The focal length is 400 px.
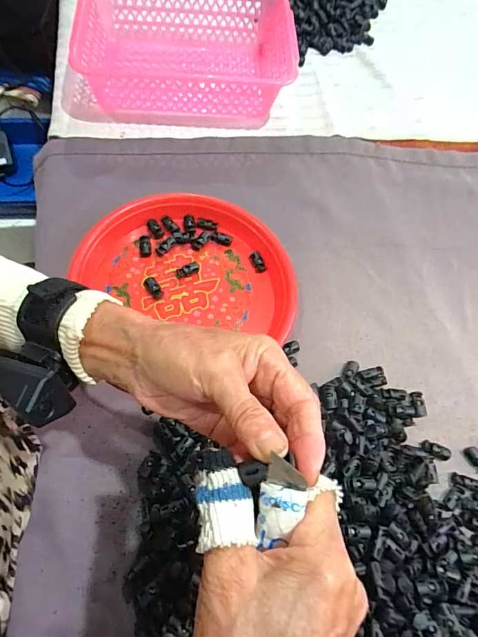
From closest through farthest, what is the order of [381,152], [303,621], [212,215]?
[303,621], [212,215], [381,152]

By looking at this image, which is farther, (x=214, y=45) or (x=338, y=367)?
(x=214, y=45)

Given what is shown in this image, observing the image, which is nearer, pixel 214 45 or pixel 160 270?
pixel 160 270

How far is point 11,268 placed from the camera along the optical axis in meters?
0.286

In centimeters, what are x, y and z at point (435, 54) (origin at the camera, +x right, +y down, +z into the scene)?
(33.5, -46.0, 75.8)

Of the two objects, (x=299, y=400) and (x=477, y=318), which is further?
(x=477, y=318)

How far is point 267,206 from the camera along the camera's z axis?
563 millimetres

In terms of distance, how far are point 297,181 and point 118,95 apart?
0.282 meters

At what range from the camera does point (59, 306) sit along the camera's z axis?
25.0 centimetres

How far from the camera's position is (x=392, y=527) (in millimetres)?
350

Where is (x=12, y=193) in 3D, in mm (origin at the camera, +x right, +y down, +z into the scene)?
(-493, -268, 818)

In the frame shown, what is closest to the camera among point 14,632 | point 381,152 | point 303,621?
point 303,621

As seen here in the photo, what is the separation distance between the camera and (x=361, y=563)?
12.84 inches

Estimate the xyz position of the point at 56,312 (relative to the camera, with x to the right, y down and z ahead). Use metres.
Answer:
(-0.121, -0.004, 0.249)

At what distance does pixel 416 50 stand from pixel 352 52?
0.116 metres

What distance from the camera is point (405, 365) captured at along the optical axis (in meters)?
0.483

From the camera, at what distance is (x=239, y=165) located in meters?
0.581

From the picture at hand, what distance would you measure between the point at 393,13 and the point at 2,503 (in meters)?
1.020

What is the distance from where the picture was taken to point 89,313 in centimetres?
24.6

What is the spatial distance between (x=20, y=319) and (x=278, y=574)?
213 millimetres

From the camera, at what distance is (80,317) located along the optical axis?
24.3 centimetres

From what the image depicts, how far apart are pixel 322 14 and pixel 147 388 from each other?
31.37 inches

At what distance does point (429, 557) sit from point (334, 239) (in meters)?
0.373
